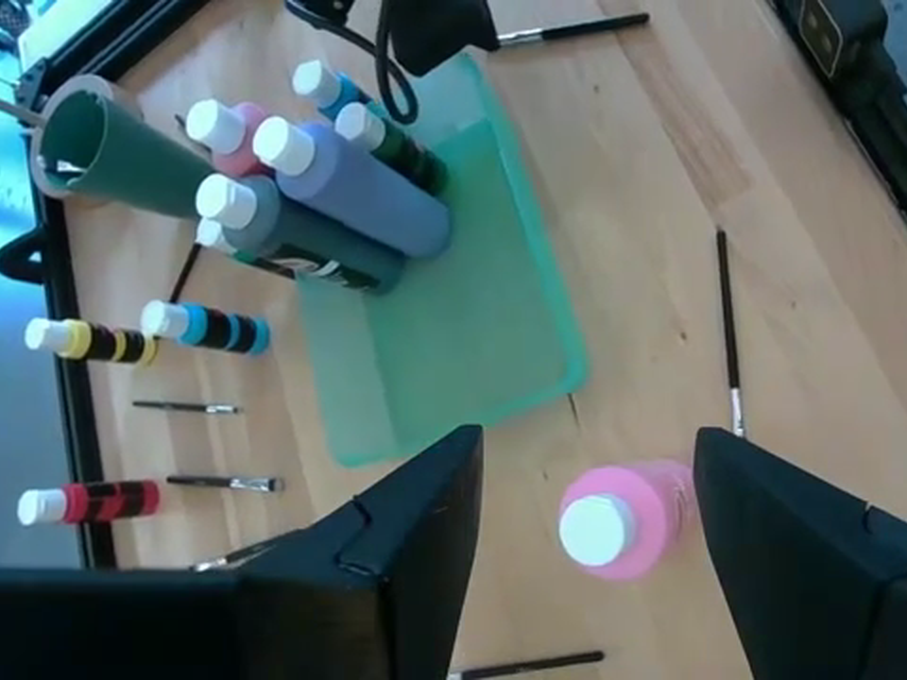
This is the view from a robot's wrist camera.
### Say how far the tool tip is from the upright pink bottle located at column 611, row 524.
around 143 mm

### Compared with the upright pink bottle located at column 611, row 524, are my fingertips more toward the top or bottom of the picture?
top

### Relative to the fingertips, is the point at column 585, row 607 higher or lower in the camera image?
lower

